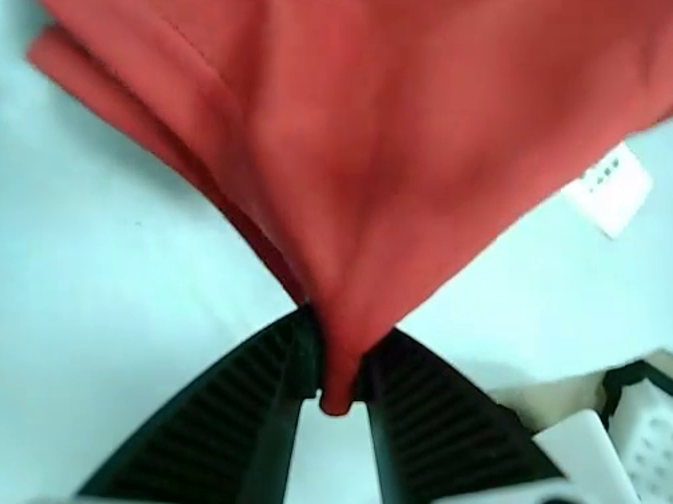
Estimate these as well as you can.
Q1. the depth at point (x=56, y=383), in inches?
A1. Around 9 inches.

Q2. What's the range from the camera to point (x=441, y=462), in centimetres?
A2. Somewhere near 9 centimetres.

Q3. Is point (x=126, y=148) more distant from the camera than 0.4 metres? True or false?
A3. false

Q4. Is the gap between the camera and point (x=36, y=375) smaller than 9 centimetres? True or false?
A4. false

